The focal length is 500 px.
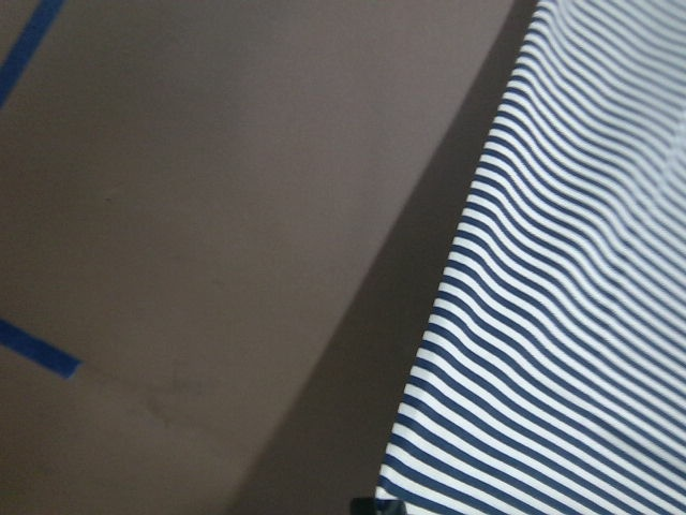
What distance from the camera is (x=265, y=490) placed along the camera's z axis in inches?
8.56

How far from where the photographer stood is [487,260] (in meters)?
0.207

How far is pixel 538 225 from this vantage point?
22.3cm

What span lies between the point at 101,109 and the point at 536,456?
0.797 ft

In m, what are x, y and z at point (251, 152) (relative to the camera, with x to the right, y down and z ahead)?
(-0.042, -0.049, 0.227)

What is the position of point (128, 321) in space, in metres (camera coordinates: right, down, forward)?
(-0.095, 0.027, 0.220)

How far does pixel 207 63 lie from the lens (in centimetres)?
22.8

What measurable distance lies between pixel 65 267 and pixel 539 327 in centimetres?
20.9

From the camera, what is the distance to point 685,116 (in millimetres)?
236

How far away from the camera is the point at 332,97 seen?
0.753 feet

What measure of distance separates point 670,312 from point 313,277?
0.554 feet

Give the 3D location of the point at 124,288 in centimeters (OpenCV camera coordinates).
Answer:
(-9.7, 1.2, 22.0)

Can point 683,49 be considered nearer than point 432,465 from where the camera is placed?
No

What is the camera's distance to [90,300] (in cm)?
21.9

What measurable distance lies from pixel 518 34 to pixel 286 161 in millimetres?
124

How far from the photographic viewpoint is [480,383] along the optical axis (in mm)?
201

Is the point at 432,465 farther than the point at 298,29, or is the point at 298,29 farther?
the point at 298,29

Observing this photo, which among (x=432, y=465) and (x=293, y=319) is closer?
(x=432, y=465)

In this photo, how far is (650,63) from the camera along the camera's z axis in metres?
0.239

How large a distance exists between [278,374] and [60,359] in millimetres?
95

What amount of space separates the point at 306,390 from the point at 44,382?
114mm

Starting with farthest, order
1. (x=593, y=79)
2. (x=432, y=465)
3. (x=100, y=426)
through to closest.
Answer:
1. (x=593, y=79)
2. (x=100, y=426)
3. (x=432, y=465)

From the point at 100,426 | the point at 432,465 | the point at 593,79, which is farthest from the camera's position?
the point at 593,79
